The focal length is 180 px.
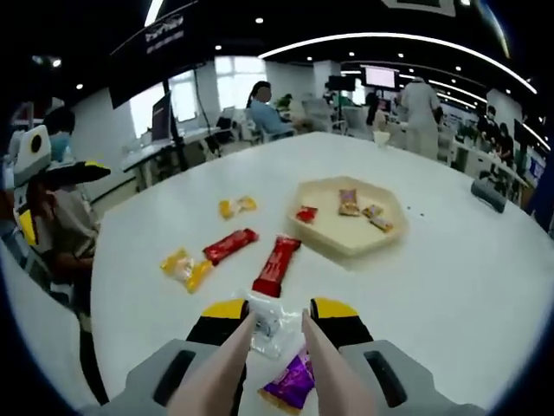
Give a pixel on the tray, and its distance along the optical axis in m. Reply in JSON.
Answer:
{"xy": [346, 227], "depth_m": 0.288}

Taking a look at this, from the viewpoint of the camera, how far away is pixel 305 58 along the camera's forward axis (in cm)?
446.9

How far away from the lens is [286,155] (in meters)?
0.65

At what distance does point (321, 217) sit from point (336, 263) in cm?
10.2

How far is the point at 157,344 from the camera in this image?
0.14 m

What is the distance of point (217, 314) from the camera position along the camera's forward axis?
0.08 m

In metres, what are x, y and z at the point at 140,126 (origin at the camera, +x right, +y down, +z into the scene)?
(-3.260, -2.070, 2.986)

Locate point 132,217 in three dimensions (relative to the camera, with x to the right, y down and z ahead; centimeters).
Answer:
(-39.7, 0.9, 37.7)

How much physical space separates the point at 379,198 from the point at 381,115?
2.15 metres

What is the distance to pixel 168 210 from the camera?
389mm

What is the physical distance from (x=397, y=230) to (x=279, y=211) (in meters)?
0.22

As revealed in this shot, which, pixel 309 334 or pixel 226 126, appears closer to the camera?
pixel 309 334

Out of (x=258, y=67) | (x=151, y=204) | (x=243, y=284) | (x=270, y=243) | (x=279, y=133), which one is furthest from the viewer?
(x=258, y=67)

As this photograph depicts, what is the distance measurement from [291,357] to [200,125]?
16.537ft

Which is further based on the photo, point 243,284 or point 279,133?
point 279,133

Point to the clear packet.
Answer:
[270,319]

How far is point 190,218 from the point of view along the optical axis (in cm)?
35.1

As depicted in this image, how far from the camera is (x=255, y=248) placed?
0.27 m

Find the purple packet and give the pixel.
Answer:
[290, 384]

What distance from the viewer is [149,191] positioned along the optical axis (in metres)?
0.51
